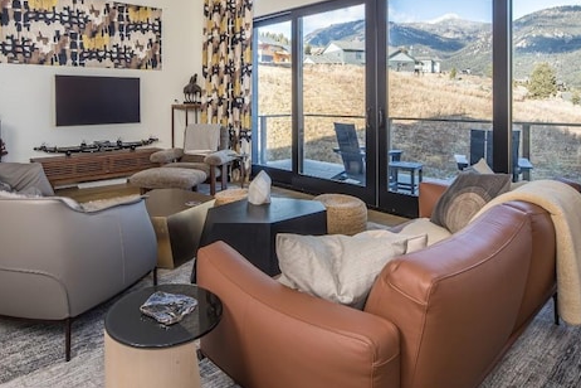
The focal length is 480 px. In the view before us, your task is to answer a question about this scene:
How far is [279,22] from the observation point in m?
6.44

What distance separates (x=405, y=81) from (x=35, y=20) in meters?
4.41

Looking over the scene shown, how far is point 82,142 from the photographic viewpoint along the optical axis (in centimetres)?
614

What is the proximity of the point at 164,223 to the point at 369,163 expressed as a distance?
8.96 ft

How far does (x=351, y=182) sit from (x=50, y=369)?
4094 mm

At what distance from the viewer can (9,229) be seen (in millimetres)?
2128

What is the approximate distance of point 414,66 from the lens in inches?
192

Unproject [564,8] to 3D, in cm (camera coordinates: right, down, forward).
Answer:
(211, -143, 385)

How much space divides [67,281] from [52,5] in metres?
4.86

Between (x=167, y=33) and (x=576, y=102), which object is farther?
(x=167, y=33)

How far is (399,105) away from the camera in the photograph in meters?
5.02

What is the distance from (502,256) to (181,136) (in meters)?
6.20

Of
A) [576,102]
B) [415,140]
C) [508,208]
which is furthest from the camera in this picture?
[415,140]

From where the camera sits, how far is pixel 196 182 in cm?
493

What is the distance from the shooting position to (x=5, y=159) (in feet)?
18.1

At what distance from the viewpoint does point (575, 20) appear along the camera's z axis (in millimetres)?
3808

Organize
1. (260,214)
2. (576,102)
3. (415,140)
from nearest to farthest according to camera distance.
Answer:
(260,214)
(576,102)
(415,140)

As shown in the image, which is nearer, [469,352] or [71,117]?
[469,352]

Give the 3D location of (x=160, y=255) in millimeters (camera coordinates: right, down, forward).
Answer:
(-933, 437, 3354)

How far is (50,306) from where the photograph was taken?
85.4 inches

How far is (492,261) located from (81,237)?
175 centimetres

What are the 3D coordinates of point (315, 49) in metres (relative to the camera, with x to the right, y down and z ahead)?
(0.30, -1.79, 5.98)
